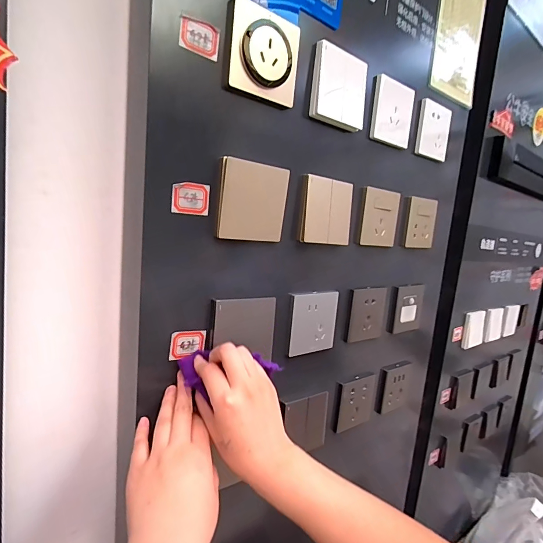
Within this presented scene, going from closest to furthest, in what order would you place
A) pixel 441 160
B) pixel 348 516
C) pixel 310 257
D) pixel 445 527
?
pixel 348 516
pixel 310 257
pixel 441 160
pixel 445 527

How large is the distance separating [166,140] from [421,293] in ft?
1.735

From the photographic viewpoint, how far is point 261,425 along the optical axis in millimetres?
334

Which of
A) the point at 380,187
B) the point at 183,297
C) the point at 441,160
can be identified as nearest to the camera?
the point at 183,297

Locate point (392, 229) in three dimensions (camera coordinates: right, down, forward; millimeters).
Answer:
(194, -68, 563)

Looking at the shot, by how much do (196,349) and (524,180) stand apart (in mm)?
817

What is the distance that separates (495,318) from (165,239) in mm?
876

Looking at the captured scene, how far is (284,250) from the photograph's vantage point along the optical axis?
0.452m

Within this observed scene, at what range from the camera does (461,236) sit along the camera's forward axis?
2.367 feet

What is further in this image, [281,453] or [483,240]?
[483,240]

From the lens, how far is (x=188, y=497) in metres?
0.280

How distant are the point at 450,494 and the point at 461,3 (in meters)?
1.263

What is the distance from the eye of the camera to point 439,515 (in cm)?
103.7

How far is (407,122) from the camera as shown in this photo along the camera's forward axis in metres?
0.535

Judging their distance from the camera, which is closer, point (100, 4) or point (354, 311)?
point (100, 4)

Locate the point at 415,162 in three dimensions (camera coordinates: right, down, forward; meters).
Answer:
(0.236, -0.179, 0.576)

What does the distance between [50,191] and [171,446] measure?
0.897 ft

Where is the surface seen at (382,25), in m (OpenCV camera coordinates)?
(0.153, -0.339, 0.484)

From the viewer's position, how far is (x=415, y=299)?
2.124 feet

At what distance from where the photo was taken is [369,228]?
20.93 inches

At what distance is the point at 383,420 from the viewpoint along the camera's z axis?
1.049m

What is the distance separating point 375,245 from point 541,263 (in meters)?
0.860

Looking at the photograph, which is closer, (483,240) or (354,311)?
(354,311)
